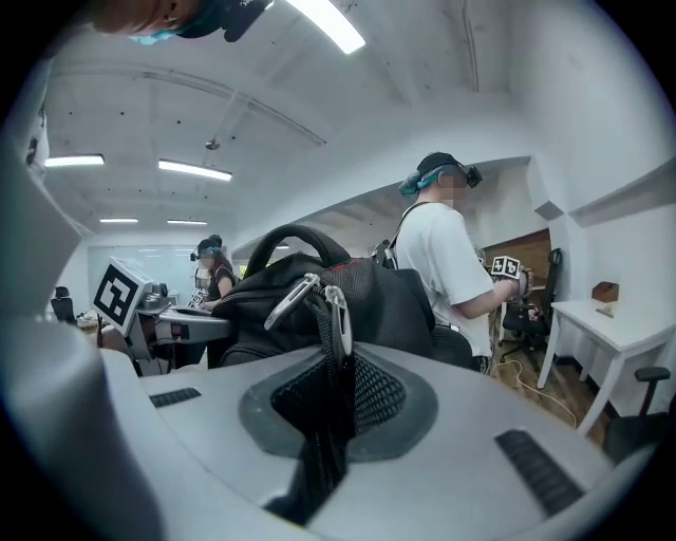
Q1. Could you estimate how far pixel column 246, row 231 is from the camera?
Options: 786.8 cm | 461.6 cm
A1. 461.6 cm

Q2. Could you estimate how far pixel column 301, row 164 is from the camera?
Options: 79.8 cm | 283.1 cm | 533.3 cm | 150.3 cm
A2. 283.1 cm

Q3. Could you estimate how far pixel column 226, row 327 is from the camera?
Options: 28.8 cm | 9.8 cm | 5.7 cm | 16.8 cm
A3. 16.8 cm

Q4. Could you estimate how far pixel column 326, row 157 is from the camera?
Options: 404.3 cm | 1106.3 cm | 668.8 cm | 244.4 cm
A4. 244.4 cm

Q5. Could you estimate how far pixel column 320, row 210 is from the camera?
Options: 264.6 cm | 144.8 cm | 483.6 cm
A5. 264.6 cm

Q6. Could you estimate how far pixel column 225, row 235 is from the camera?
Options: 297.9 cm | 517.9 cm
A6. 517.9 cm

